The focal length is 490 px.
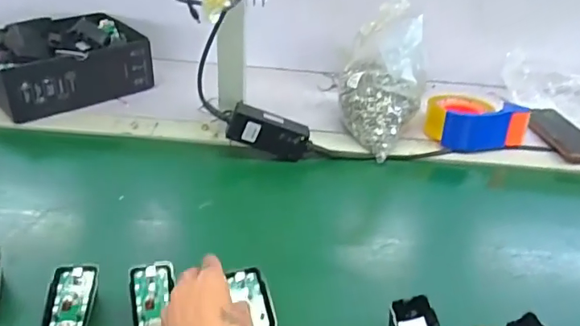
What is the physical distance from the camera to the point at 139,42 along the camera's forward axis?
0.84 metres

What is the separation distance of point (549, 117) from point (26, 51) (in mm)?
930

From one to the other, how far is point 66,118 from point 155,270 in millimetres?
397

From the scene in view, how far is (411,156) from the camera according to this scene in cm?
76.9

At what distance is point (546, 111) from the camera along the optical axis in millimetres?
926

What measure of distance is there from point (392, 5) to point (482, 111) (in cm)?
23.8

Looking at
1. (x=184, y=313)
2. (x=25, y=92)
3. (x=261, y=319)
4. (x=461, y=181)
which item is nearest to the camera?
(x=184, y=313)

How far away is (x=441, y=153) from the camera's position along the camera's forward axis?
77.3 cm

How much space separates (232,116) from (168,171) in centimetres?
24.2

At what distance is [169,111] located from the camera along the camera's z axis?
82.4 centimetres

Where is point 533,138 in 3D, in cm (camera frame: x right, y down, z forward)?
(41.5, -4.3, 83.1)

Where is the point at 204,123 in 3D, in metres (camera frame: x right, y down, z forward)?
(-0.137, -0.063, 0.789)

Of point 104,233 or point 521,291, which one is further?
point 521,291

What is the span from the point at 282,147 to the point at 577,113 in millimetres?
591

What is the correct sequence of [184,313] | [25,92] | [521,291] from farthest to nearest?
1. [521,291]
2. [25,92]
3. [184,313]

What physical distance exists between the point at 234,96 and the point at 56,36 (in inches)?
14.81

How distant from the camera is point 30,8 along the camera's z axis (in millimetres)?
1120

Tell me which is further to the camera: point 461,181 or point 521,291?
point 521,291

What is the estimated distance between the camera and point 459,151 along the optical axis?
0.78 m

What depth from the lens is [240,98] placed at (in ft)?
2.36

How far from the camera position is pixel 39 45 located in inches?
32.34

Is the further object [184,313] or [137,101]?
[137,101]

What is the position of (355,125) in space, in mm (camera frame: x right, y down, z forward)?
(102, -59, 764)
